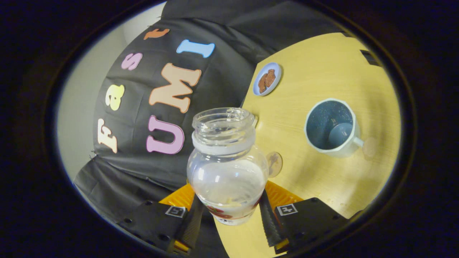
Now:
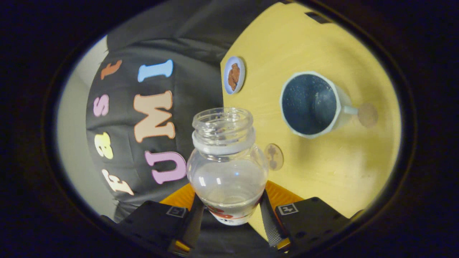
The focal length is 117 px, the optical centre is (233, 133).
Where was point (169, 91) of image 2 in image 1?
[199, 71]
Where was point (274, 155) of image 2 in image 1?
[274, 163]
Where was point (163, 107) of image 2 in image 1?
[188, 82]
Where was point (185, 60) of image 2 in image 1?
[227, 49]
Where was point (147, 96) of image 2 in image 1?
[178, 67]
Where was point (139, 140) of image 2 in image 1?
[151, 103]
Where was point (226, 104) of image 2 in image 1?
[247, 103]
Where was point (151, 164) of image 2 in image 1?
[151, 129]
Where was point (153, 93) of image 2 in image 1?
[184, 67]
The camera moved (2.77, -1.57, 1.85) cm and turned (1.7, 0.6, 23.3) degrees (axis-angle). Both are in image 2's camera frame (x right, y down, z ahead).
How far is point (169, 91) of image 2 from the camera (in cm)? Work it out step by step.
Same point in image 1: (199, 71)
Lens distortion: too large to triangulate
Depth ≈ 66.1 cm
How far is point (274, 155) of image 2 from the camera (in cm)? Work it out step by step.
Same point in image 1: (274, 163)
Lens distortion: too large to triangulate
Depth ≈ 31.5 cm
